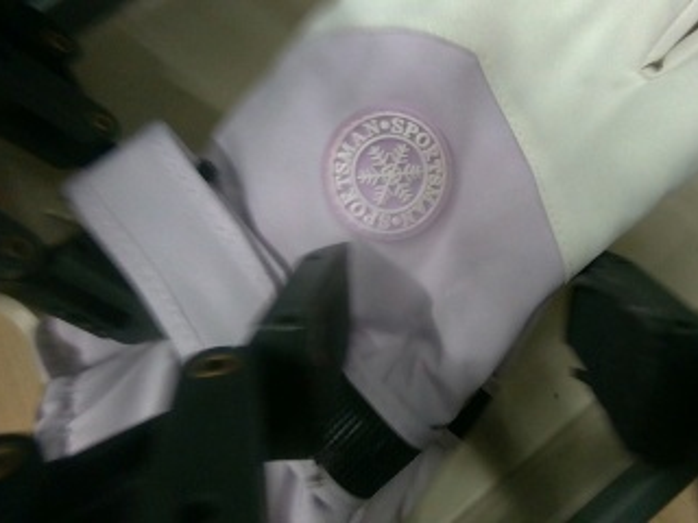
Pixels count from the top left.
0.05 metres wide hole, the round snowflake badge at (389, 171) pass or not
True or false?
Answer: True
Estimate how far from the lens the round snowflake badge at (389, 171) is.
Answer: 9.4 centimetres
